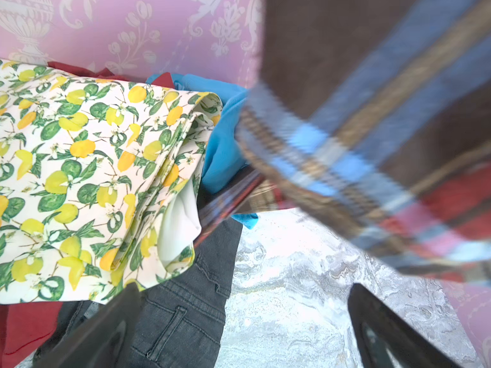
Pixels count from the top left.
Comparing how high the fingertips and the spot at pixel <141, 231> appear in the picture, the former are lower.
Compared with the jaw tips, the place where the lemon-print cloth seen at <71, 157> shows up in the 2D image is higher.
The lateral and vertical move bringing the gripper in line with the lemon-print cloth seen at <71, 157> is 18 cm to the left and 0 cm up.
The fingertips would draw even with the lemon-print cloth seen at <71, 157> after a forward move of 15 cm.
